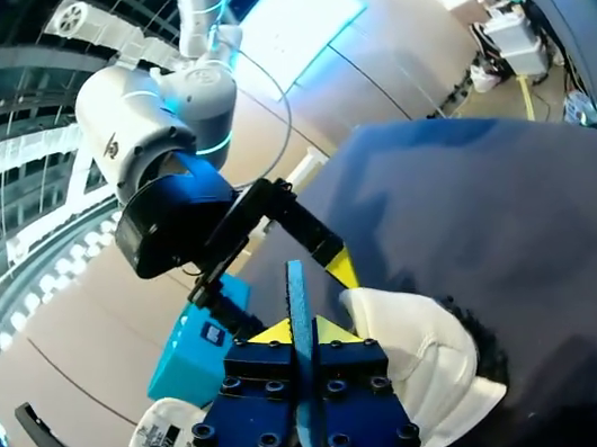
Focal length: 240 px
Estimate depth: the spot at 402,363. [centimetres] 7.8 centimetres
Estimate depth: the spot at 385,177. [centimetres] 42.0 centimetres
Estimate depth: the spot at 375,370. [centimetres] 6.9 centimetres
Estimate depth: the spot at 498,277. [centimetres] 13.7 centimetres
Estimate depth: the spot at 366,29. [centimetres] 148.9 centimetres
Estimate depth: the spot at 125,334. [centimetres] 141.8 centimetres
